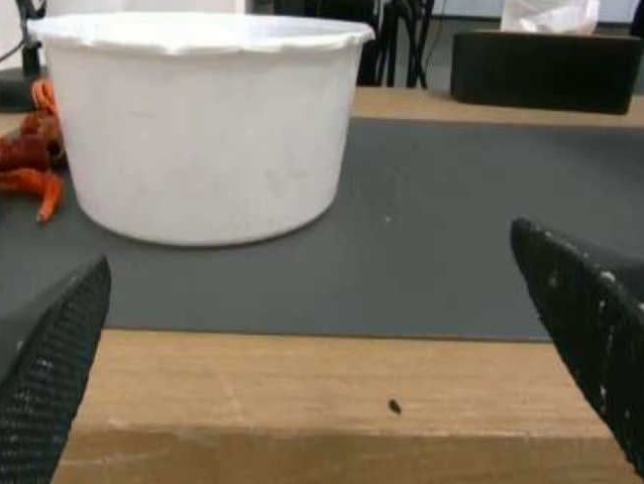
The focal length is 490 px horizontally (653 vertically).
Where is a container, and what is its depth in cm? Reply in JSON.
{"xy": [206, 120], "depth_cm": 24.4}
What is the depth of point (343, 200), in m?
0.348
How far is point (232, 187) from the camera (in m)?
0.263
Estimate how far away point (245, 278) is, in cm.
25.3
